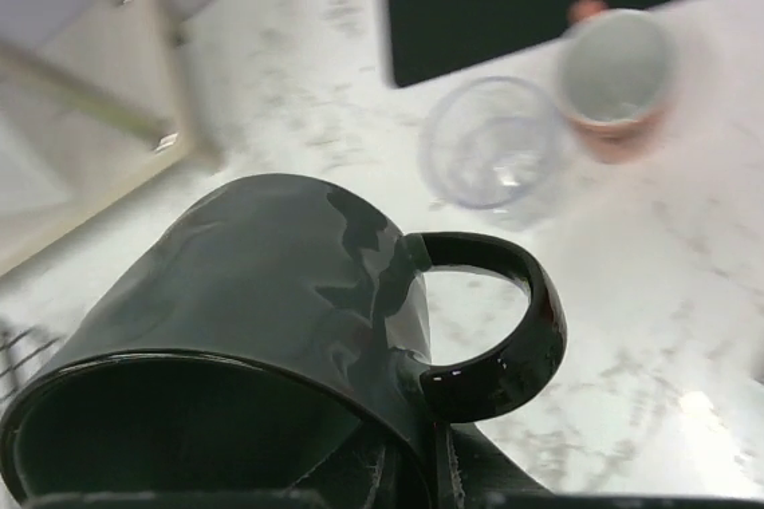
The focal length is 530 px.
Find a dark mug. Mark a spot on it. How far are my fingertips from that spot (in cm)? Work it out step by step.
Where the fingertips would meet: pixel (419, 396), depth ≈ 14.9 cm
Dark mug: pixel (263, 335), depth ≈ 9.5 cm
Ahead = object depth - fingertip depth = 9.5 - 14.9 = -5.4 cm
Right of the fingertips ≈ -2.8 cm
Down from the fingertips ≈ -1.8 cm
Total distance = √(ahead² + right² + down²) = √((-5.4)² + (-2.8)² + (-1.8)²) = 6.3 cm
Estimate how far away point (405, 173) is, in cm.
43.6
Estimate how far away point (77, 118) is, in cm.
50.4
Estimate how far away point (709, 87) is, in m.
0.354
